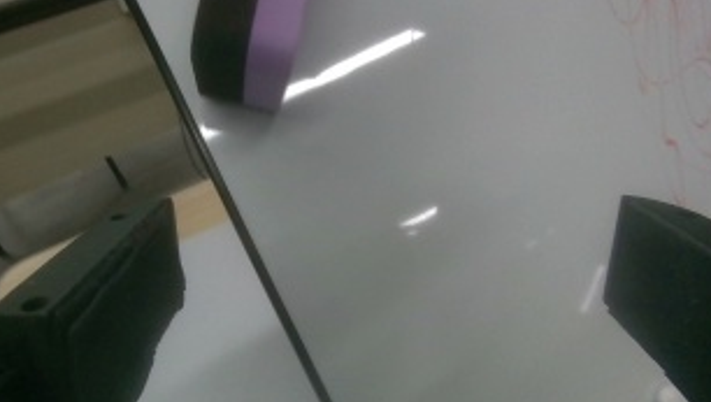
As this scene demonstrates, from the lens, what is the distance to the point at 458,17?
0.662 ft

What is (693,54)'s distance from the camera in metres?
0.229

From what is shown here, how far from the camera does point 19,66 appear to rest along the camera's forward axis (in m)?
1.083

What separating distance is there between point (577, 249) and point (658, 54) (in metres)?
0.099

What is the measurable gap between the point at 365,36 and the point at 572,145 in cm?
9.5

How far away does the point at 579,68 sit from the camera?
0.698 ft

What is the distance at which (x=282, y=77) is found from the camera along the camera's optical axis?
5.61 inches

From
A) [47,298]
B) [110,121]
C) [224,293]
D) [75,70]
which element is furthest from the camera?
[110,121]

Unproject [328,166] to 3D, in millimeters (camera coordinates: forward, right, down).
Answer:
(181, -10, -13)

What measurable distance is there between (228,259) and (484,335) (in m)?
0.207

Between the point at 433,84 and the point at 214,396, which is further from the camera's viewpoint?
the point at 214,396

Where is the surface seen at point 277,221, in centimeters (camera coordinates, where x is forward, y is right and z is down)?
(17.5, -2.7, 0.7)

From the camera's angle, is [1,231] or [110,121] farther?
[1,231]

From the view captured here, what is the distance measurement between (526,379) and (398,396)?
0.050 m

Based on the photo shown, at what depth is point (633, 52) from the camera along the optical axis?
22.1 centimetres

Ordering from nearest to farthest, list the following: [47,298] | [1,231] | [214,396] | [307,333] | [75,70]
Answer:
[47,298]
[307,333]
[214,396]
[75,70]
[1,231]

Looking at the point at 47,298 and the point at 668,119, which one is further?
the point at 668,119

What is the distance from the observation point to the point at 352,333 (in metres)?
0.177

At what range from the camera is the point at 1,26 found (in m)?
0.821

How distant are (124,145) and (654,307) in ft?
4.504

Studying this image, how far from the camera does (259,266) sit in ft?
0.567

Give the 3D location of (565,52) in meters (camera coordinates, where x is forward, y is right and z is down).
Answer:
(0.212, 0.088, -0.063)

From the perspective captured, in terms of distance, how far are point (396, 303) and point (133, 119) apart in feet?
4.073
